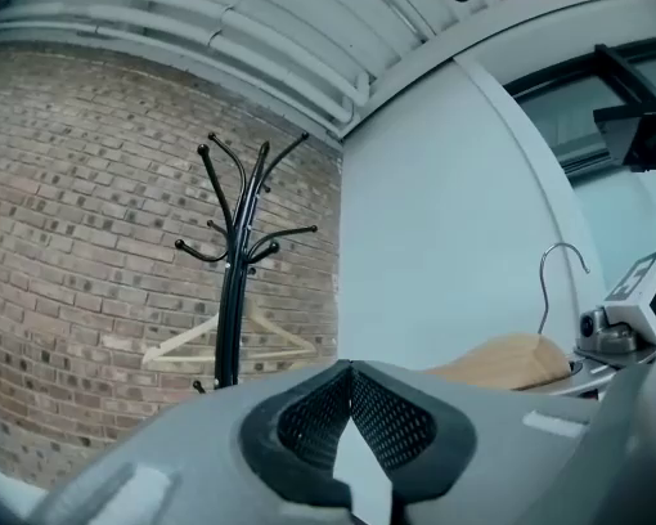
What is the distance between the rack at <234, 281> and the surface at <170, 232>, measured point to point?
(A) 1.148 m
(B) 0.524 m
B
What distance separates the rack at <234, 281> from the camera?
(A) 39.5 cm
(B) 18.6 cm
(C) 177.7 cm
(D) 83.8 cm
A
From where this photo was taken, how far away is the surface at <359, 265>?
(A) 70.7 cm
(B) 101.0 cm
B
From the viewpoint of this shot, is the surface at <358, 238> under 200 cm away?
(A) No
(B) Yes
B
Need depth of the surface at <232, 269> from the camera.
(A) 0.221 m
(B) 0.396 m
B
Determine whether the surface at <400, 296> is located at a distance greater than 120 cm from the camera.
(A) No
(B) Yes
A
